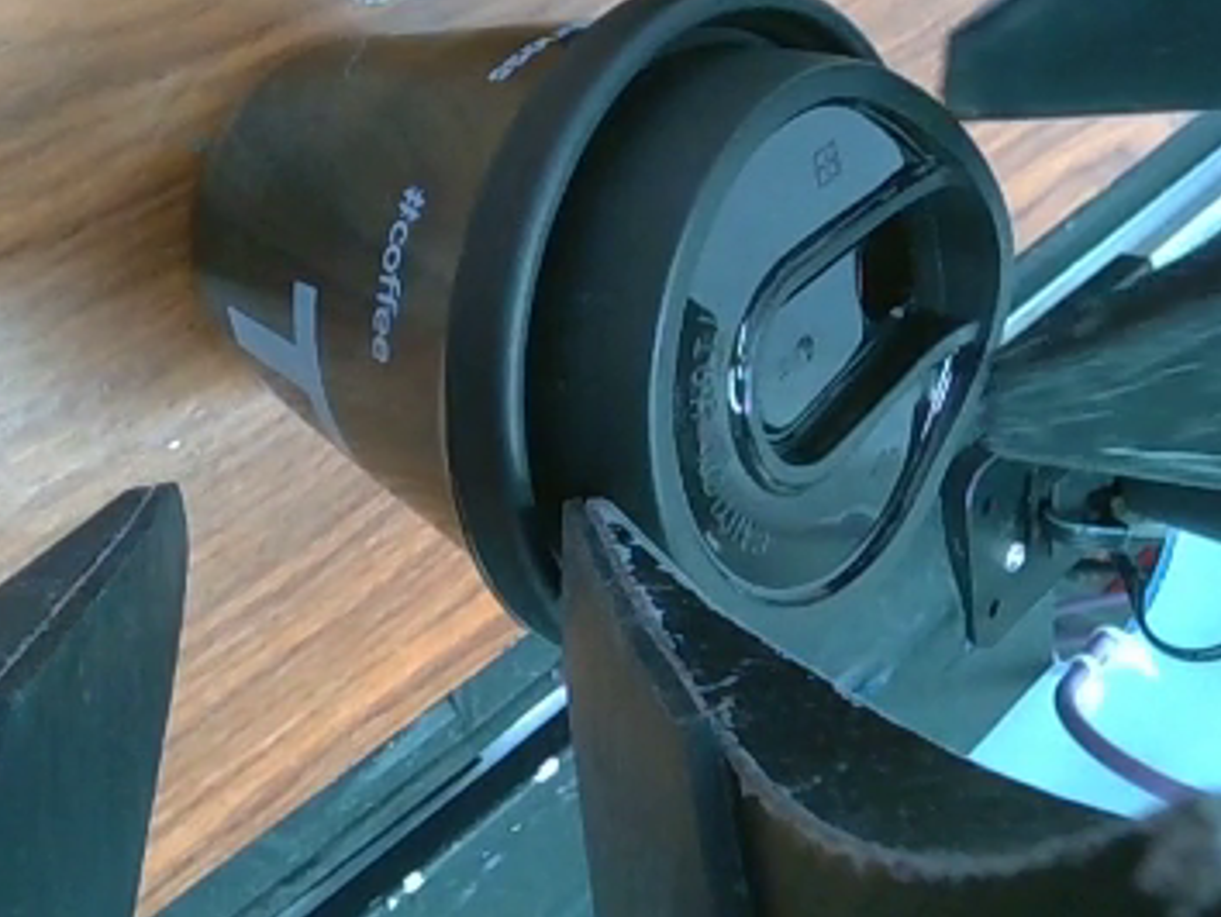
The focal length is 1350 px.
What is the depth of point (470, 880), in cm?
31.1
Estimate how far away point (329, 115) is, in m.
0.196
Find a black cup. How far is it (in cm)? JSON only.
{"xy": [663, 256], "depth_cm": 14.0}
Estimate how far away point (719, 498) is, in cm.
15.3
